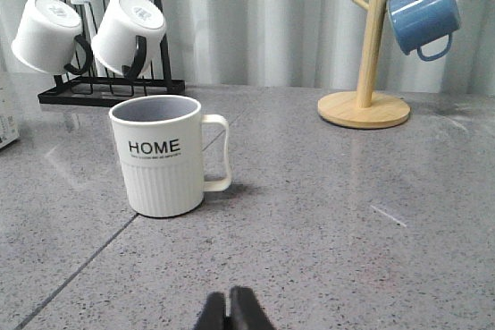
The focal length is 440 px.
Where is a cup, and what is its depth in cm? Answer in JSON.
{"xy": [158, 136], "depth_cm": 37.2}
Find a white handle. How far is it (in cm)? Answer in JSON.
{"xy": [212, 185], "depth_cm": 44.1}
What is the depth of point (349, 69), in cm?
74.5
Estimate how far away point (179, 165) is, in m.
0.392
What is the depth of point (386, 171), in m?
0.482
